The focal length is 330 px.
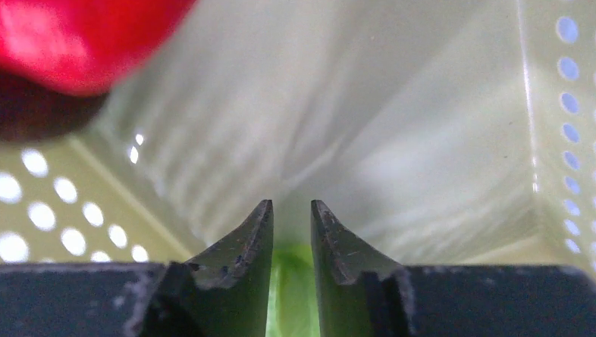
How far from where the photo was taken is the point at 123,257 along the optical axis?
14.7 centimetres

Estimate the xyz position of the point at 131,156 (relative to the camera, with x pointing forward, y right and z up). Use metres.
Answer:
(0.148, -0.076, 0.006)

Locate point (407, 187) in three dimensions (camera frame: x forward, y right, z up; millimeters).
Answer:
(171, 57, -10)

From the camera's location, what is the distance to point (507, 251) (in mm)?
196

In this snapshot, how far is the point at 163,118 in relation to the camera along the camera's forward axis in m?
0.139

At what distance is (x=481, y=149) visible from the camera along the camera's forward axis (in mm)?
161

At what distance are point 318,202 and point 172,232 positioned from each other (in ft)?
0.290

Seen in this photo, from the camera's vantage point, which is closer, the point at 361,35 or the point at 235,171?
the point at 361,35

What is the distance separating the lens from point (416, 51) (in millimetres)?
133

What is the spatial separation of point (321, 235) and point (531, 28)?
0.387 ft

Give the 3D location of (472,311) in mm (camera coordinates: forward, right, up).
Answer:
(32, 17, -14)

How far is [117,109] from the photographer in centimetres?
13.5

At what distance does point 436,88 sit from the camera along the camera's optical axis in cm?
14.2

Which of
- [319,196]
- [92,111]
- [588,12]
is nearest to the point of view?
[588,12]

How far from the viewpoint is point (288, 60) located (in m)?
0.130

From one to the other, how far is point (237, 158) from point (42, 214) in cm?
7.8

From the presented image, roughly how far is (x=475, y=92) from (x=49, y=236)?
182mm

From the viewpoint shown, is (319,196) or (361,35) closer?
(361,35)

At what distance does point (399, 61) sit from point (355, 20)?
0.025 m

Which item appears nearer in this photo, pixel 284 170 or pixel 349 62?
pixel 349 62

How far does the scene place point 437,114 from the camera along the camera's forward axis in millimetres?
149

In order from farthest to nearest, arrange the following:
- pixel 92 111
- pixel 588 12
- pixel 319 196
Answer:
pixel 319 196 → pixel 92 111 → pixel 588 12

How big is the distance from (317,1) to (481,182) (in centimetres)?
12.4
